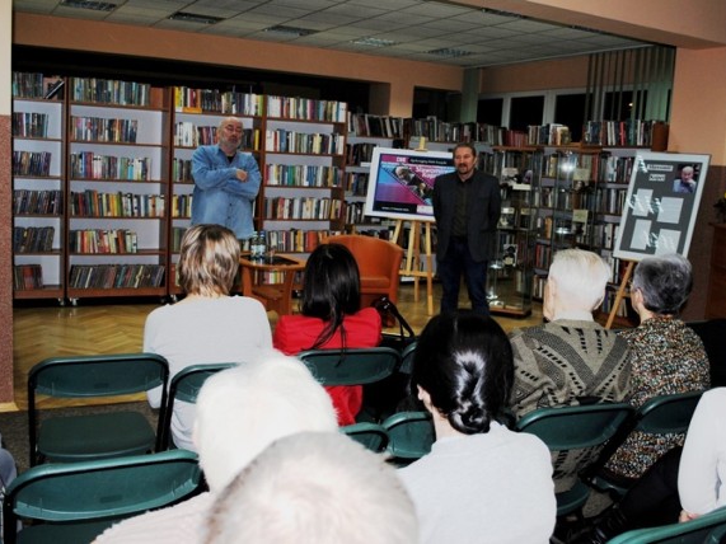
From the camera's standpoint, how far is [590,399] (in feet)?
8.03

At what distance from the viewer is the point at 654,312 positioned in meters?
2.87

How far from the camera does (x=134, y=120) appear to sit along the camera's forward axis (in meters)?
8.04

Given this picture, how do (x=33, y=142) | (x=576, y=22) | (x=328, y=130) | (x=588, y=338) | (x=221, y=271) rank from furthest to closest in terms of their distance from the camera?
(x=328, y=130)
(x=33, y=142)
(x=576, y=22)
(x=221, y=271)
(x=588, y=338)

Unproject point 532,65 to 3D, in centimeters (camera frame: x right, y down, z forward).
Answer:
(245, -299, 1114)

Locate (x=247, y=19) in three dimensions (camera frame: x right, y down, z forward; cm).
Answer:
(-135, -294, 904)

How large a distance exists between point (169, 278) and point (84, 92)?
2.03 m

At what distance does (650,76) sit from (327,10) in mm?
3954

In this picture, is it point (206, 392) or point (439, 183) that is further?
point (439, 183)

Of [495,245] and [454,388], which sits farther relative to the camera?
[495,245]

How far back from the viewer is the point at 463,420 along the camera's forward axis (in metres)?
1.63

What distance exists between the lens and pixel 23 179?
7708 millimetres

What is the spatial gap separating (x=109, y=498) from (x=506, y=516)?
37.0 inches

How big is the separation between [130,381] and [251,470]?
1988 millimetres

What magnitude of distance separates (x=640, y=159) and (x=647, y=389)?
5128 millimetres

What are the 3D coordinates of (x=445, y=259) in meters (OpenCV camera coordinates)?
(0.74, -0.11, 6.91)

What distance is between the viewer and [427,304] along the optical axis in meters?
8.25

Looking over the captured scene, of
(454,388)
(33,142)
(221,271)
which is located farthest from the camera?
(33,142)

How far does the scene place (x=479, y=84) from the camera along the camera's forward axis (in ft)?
39.7

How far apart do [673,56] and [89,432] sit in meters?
8.20

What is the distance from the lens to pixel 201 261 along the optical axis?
298cm

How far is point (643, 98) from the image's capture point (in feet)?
30.5

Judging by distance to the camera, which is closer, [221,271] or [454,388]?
[454,388]
